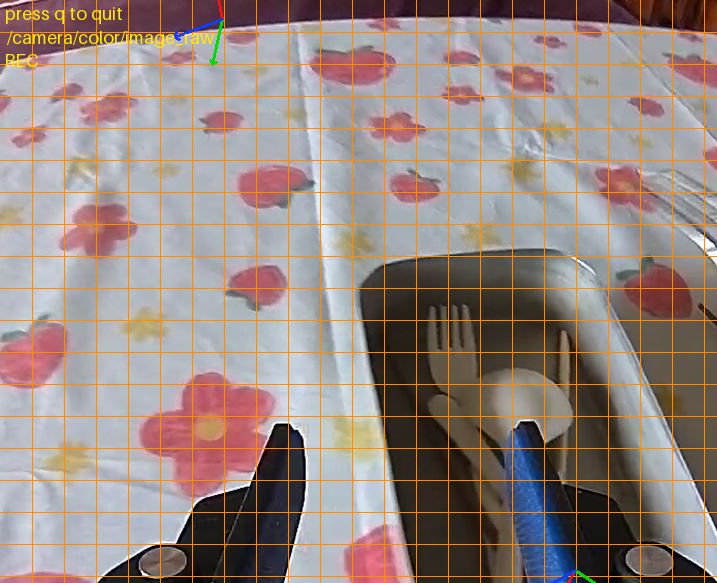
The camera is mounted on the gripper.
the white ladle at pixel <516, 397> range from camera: 0.29m
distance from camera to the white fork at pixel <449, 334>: 0.32m
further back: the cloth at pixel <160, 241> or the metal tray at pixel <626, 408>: the cloth
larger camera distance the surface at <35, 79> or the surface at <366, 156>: the surface at <35, 79>
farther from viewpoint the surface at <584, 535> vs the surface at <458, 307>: the surface at <458, 307>
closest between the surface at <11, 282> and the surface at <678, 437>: the surface at <678, 437>
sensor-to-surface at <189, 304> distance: 0.36m
